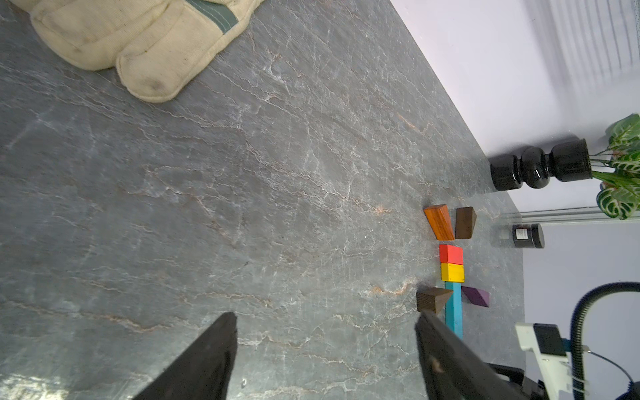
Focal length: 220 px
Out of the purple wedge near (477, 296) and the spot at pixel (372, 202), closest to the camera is the spot at pixel (372, 202).
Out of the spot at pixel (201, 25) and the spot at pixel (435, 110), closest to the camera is the spot at pixel (201, 25).
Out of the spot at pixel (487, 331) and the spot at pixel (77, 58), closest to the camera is the spot at pixel (77, 58).
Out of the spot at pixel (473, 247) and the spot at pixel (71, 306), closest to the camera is the spot at pixel (71, 306).
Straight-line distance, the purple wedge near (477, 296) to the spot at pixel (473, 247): 10.7 cm.
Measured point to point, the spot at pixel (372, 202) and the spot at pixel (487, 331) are 42.4 cm apart.
